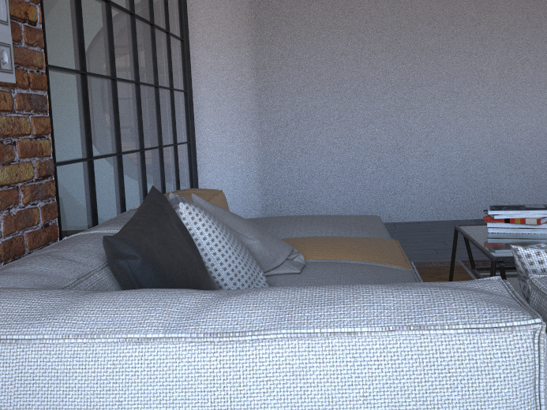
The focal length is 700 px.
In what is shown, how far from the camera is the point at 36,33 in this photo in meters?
2.04

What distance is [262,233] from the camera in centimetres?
230

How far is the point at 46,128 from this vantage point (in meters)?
2.09

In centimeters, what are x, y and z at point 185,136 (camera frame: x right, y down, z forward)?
(-64, -50, 505)

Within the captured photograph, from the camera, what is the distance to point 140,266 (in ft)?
5.12

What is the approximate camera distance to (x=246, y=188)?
6.22m

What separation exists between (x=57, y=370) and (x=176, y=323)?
186 millimetres

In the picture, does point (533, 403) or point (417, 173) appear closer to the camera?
point (533, 403)

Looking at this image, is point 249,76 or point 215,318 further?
point 249,76

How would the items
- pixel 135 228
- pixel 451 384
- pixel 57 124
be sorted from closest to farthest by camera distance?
pixel 451 384
pixel 135 228
pixel 57 124

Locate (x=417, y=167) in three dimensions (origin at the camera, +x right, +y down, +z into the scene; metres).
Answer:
(1.23, -0.32, 6.07)

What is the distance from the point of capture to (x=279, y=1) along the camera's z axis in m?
5.99

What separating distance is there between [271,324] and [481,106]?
5.34 m

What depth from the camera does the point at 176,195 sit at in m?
2.28

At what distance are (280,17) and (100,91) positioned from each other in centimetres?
312

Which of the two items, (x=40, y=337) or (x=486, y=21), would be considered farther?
(x=486, y=21)

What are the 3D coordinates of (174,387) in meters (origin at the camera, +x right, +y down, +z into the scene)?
(-0.14, 0.26, 1.00)

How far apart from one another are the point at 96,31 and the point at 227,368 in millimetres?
2545

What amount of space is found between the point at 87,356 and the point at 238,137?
17.1 feet

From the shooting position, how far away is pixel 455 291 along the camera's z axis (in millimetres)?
1072

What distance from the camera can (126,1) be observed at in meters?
3.70

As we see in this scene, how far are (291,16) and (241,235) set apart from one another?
4125 millimetres

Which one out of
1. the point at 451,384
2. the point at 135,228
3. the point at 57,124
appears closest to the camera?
the point at 451,384
